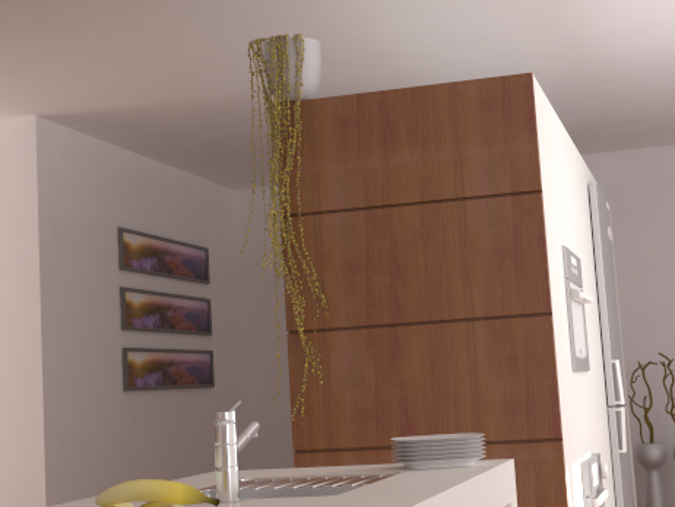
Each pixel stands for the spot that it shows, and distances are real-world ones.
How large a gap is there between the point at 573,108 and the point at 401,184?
3.24m

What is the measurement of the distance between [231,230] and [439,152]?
5.21 metres

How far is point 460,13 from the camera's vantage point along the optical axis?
17.4ft

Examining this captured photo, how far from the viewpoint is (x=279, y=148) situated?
4.48 metres

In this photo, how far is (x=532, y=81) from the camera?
168 inches

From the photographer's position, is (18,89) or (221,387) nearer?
(18,89)

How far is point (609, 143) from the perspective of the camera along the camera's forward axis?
855 centimetres

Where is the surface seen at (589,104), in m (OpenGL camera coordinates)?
(1.42, 0.84, -7.25)

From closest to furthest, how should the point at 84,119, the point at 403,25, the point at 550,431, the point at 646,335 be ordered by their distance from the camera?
the point at 550,431 → the point at 403,25 → the point at 84,119 → the point at 646,335

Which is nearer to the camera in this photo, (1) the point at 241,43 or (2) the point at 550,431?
(2) the point at 550,431

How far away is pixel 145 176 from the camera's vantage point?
800cm

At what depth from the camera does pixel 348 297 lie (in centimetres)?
438

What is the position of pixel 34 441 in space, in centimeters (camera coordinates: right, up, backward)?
(-152, -94, -654)

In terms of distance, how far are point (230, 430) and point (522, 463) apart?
6.17 feet

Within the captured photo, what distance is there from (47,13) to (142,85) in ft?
4.08

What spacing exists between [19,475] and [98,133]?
1937 millimetres

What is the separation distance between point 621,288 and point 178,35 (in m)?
4.40

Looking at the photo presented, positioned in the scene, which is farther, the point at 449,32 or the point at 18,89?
the point at 18,89

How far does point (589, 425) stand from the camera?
5.12m

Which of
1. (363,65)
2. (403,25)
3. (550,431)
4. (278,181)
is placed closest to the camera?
(550,431)

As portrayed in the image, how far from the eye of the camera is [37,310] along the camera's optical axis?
6.60 meters

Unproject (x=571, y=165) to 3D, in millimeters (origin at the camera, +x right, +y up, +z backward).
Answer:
(987, 370, -5446)

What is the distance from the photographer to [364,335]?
435 centimetres
